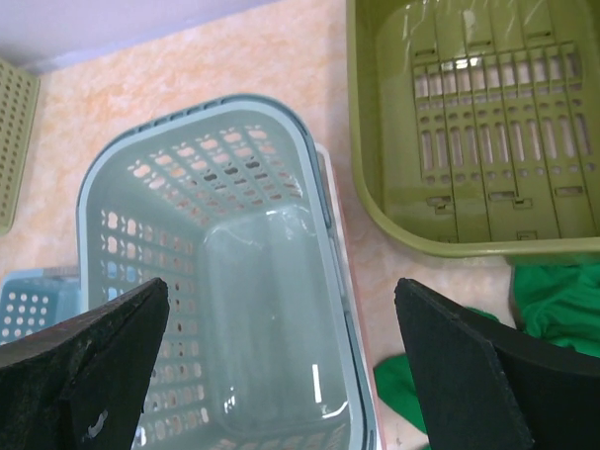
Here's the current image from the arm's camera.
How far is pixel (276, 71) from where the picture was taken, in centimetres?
56 cm.

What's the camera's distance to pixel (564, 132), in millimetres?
417 mm.

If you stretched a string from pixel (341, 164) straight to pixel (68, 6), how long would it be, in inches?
19 in.

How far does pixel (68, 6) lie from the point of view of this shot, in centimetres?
58 cm.

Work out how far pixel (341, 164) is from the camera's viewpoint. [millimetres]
491 mm.

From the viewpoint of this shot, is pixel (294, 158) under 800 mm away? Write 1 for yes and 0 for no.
1

